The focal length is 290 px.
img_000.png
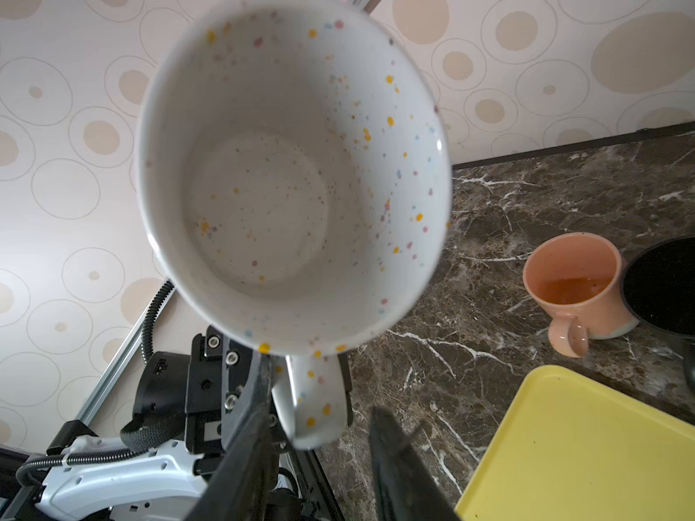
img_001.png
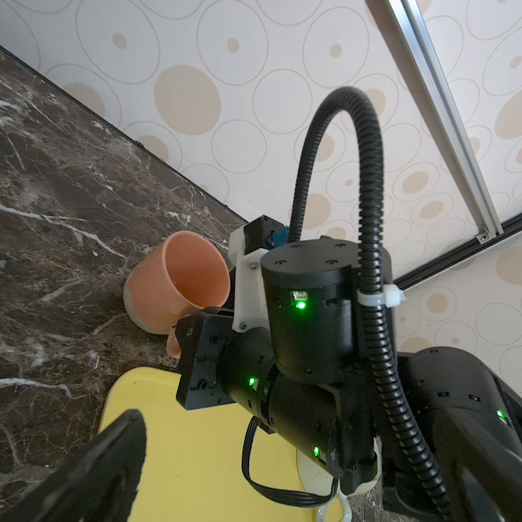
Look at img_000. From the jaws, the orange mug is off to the right as seen in the photo.
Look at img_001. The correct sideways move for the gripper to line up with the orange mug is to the left.
